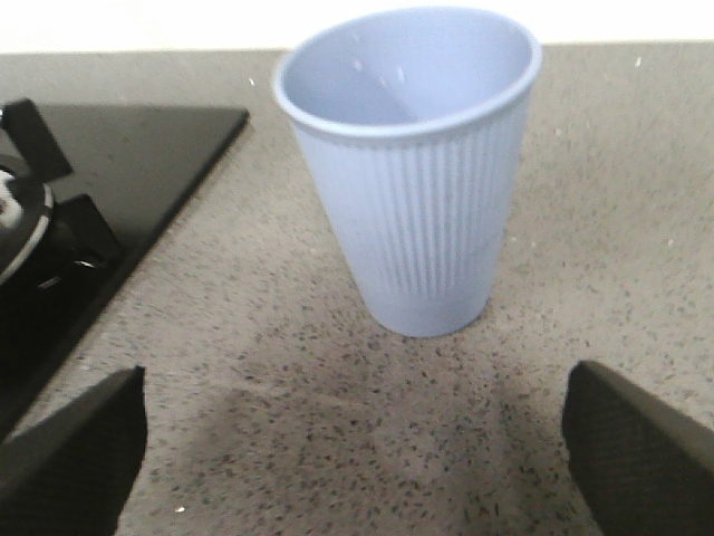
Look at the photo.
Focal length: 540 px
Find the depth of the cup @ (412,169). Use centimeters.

I'd estimate 14.6 centimeters.

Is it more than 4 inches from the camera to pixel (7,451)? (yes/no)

No.

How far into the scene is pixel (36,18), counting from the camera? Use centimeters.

About 49.9 centimeters from the camera.

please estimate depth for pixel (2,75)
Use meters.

Somewhere near 0.498 meters.

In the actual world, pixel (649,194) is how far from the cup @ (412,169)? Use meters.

I get 0.173 meters.

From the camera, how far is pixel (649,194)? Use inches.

Maybe 10.5 inches.

